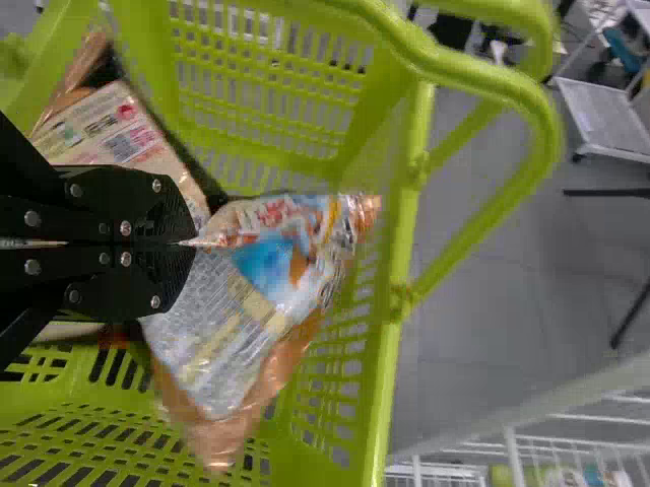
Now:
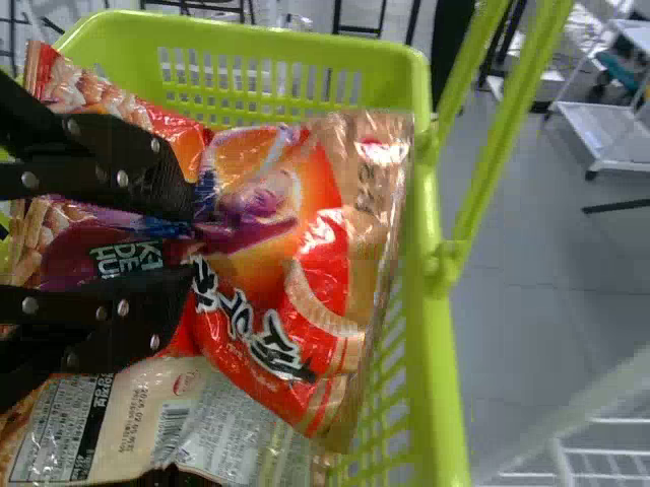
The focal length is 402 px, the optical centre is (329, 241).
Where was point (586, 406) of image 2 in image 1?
[540, 409]
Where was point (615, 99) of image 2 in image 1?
[614, 80]
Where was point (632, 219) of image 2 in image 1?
[607, 205]
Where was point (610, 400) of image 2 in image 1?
[561, 408]
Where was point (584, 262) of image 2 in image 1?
[556, 243]
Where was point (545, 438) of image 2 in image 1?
[502, 425]
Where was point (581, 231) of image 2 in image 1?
[558, 213]
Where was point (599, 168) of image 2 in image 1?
[585, 152]
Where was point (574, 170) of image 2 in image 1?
[561, 152]
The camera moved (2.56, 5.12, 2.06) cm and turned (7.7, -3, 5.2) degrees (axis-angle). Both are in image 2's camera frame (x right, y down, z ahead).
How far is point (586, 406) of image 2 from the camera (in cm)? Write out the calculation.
Match in image 1: (540, 409)
Lens distortion: small
With the camera's turn undone = (540, 409) rotated by (-7.7, 3, -5.2) degrees = (602, 460)
Shift in y = 460 - 406 = 54 px
Pixels from centre = 460 - 241 = 219 px
Depth = (focal length * move down - pixels from centre * move ahead) / shift = (402 * 5.12 - 219 * 2.06) / 54 = (2058.24 - 451.14) / 54 = 1607.1 / 54 = 29.8 cm
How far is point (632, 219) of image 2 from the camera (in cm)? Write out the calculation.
Match in image 1: (607, 205)
Lens distortion: small
With the camera's turn undone = (607, 205) rotated by (-7.7, 3, -5.2) degrees = (635, 232)
Shift in y = 232 - 219 = 13 px
Pixels from centre = 232 - 241 = -9 px
Depth = (focal length * move down - pixels from centre * move ahead) / shift = (402 * 5.12 - (-9) * 2.06) / 13 = (2058.24 - (-18.54)) / 13 = 2076.78 / 13 = 159.8 cm
